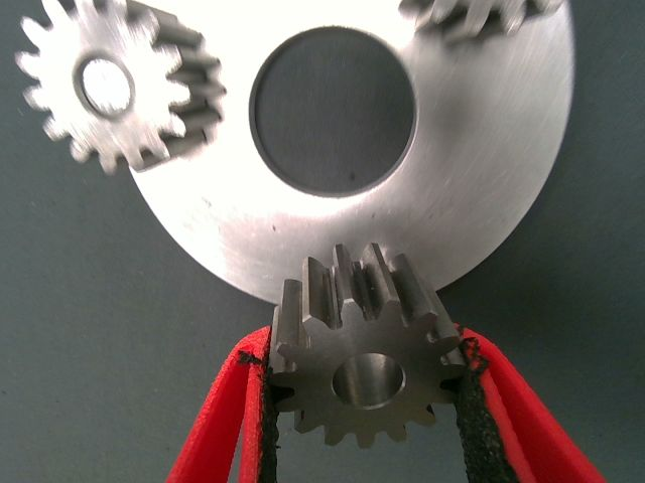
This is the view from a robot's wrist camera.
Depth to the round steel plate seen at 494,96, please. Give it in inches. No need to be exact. 4 in
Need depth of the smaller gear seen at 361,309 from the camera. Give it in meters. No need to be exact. 0.07 m
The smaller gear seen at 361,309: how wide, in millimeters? 37 mm
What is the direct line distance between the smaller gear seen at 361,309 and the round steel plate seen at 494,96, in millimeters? 80 mm
